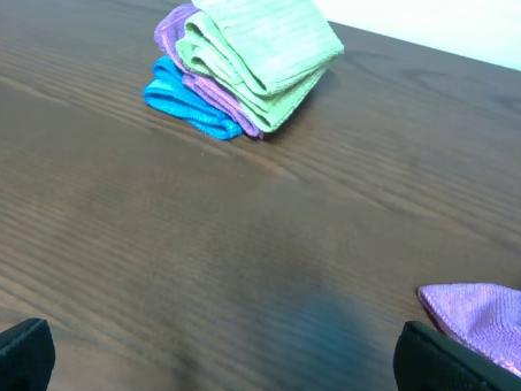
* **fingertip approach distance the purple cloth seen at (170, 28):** 28 centimetres.
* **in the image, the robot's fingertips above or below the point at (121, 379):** Above.
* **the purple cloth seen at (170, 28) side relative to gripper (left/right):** Left.
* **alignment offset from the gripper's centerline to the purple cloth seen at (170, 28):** 4 centimetres to the left, 7 centimetres up.
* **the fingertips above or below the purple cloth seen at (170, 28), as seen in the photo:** Below.
